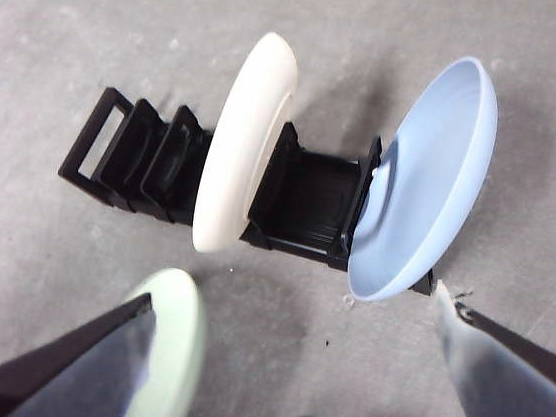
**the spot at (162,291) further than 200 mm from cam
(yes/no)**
Yes

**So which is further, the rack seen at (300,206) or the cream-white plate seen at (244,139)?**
The rack

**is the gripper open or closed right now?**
The gripper is open.

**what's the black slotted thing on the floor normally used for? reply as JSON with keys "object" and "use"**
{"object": "dish rack", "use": "holding plates and dishes upright for drying or storage"}

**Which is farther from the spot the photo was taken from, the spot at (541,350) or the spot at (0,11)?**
The spot at (0,11)

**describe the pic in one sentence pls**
A gripper's two fingers frame a grey surface where a black rack holds a cream-white dish and a light blue one upright, with a pale green dish by the left finger.

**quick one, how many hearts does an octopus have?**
three hearts

